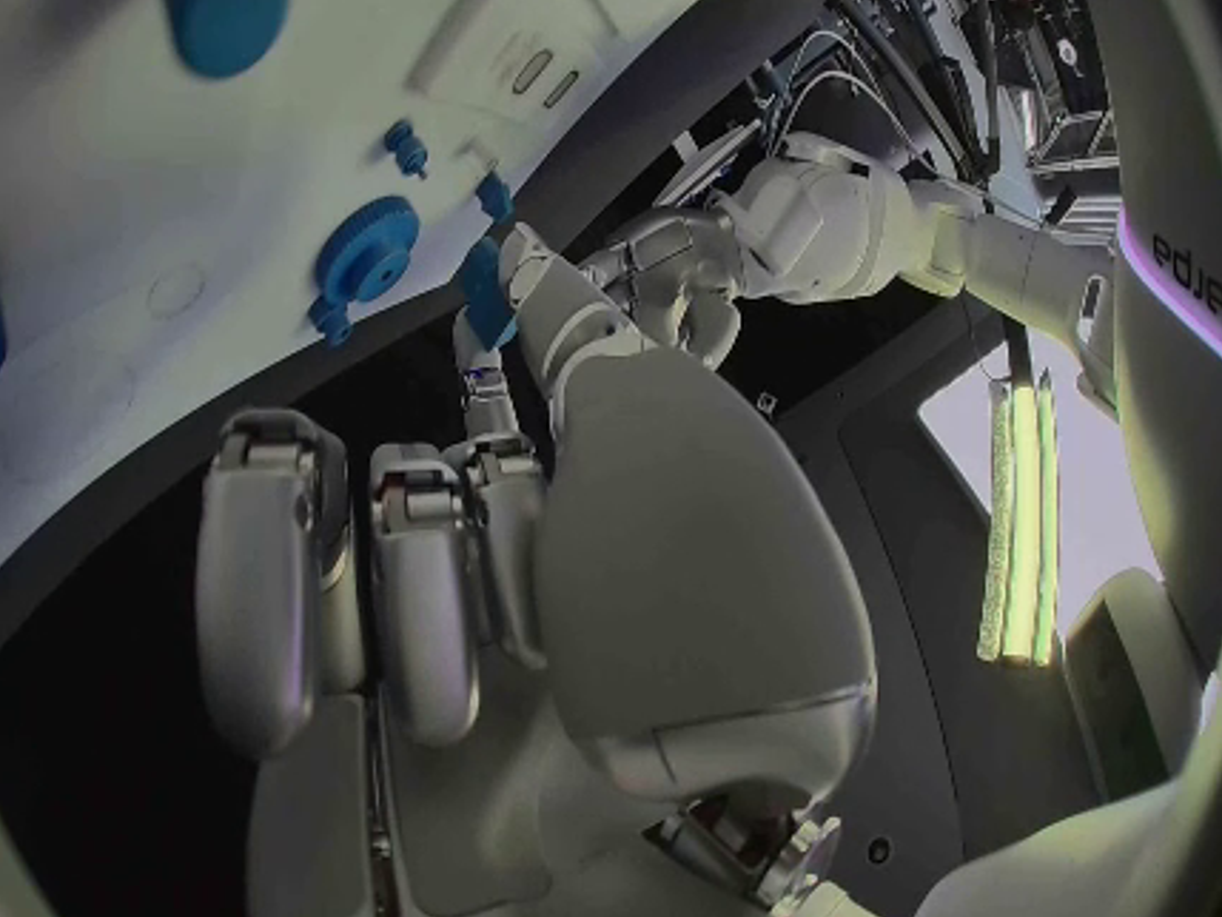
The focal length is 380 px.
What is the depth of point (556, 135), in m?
0.257
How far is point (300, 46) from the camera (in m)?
0.070
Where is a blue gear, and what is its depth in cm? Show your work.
Position in the image: (368, 252)
Edges: (324, 298), (412, 209)
Apparent size = √((412 − 324)² + (298 − 209)²) = 125 px
Physical size ≈ 5.8 cm
Distance = focal length × physical size ÷ apparent size = 380 × 5.8 ÷ 125 = 17.6 cm
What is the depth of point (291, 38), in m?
0.065
